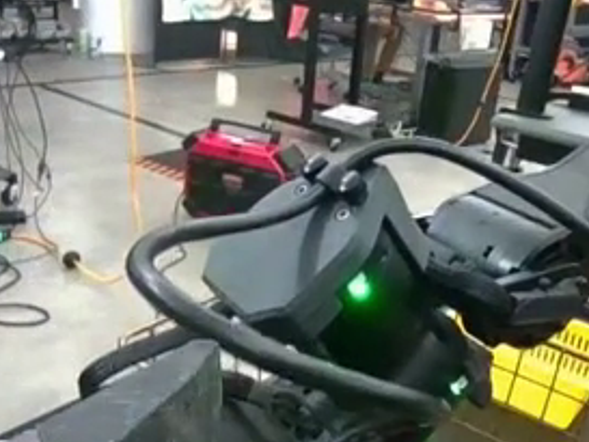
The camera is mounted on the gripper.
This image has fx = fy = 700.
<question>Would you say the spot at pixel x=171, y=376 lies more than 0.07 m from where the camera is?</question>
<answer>Yes</answer>
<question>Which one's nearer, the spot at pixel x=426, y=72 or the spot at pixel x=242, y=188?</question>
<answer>spot at pixel x=242, y=188</answer>
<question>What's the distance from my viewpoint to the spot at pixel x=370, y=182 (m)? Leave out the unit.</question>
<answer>0.26</answer>
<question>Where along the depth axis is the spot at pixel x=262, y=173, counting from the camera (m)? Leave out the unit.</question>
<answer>2.99</answer>
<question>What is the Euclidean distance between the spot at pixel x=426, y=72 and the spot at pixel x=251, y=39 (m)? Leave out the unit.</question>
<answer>1.90</answer>
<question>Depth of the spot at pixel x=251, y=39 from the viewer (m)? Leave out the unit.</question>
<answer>5.63</answer>
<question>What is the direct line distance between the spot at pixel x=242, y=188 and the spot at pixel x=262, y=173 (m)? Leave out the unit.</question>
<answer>0.12</answer>
